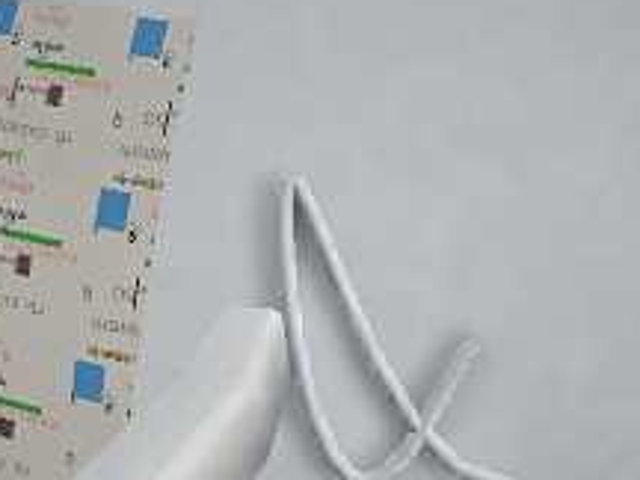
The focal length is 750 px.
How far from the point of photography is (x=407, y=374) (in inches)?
8.29

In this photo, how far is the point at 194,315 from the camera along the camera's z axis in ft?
0.700

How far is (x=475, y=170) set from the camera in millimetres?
209

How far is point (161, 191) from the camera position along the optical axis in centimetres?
21.3

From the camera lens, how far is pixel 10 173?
0.215 meters

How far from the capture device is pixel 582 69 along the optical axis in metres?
0.207

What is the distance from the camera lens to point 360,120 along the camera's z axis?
21.0cm
